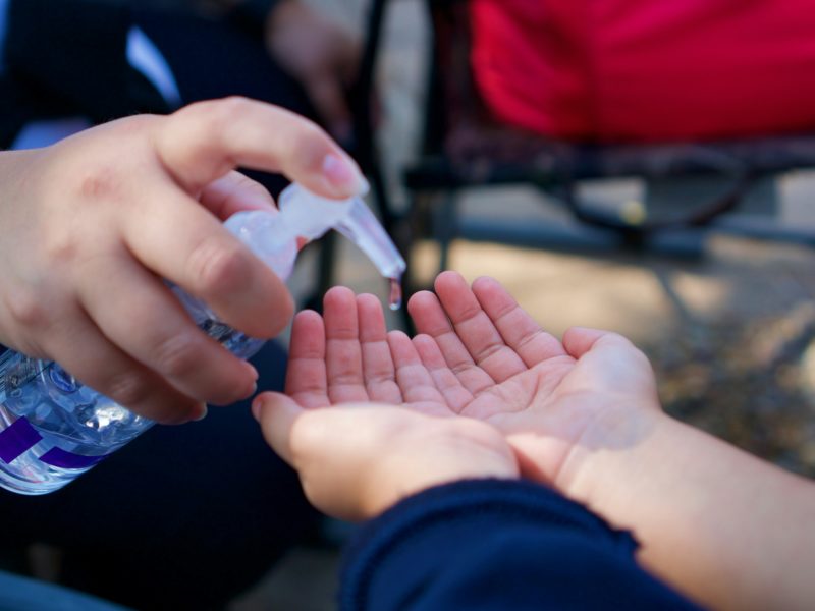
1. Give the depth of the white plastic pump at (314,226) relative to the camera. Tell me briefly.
Depth: 32.8 centimetres.
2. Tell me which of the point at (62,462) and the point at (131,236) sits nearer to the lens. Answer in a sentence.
The nearer one is the point at (131,236).
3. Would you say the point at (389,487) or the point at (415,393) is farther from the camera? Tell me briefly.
Probably the point at (415,393).
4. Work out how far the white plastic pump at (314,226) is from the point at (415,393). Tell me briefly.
8.5 centimetres or so.
